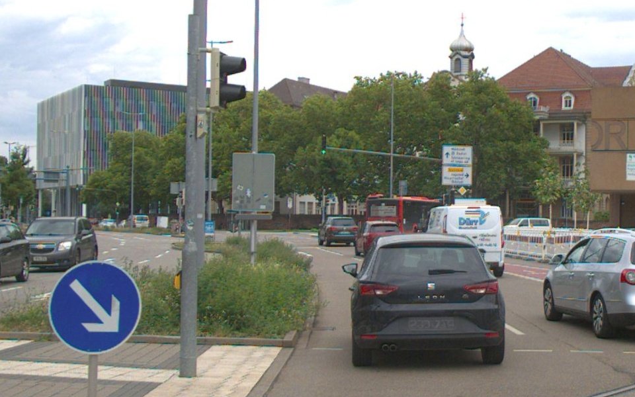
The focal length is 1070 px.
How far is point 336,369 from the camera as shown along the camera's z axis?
12144 mm

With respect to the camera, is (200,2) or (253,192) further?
(253,192)

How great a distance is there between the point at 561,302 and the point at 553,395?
727cm

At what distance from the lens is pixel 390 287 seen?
11.1 meters

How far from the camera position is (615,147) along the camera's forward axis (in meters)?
49.0

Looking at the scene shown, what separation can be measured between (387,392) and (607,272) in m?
5.49

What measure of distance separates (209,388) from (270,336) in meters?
4.21

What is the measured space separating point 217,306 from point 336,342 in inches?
67.8

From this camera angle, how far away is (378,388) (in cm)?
1056

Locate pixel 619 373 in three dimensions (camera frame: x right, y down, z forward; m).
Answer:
(3.28, 1.82, 11.34)

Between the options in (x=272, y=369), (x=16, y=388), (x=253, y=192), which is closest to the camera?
(x=16, y=388)

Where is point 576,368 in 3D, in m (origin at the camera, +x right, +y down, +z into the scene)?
(2.90, 1.83, 11.75)

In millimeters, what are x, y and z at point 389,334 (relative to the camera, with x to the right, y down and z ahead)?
(745, 1342, 11023)

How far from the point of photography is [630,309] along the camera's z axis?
1374 centimetres

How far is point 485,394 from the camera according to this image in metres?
10.1

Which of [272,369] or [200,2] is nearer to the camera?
[272,369]

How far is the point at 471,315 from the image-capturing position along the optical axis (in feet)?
36.1

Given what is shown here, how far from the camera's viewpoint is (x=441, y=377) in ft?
37.2

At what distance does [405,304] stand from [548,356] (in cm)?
283

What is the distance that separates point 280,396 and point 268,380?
3.68 feet

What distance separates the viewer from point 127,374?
11.4 metres

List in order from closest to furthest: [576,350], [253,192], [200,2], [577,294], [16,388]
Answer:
[16,388], [576,350], [577,294], [200,2], [253,192]

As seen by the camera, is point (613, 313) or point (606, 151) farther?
point (606, 151)
